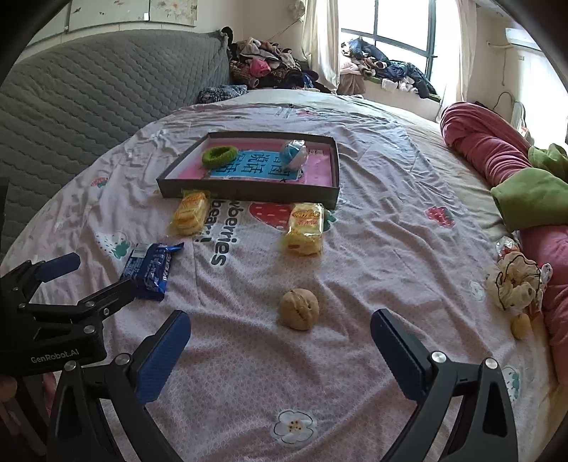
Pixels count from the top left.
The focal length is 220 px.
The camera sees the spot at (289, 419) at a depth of 12 centimetres.
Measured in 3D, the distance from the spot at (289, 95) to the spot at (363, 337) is 143 centimetres.
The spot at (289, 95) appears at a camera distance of 113 centimetres.
